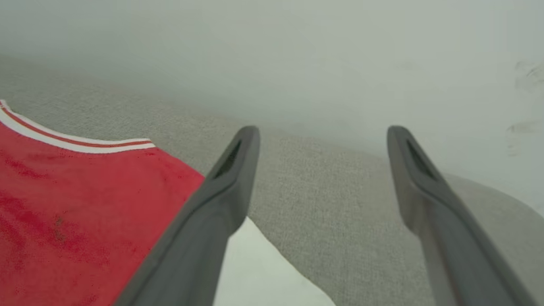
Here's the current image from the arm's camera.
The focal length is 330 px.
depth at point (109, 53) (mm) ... 571
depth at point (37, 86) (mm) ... 367
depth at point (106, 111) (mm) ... 344
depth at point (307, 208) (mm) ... 278
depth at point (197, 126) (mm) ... 352
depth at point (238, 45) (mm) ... 507
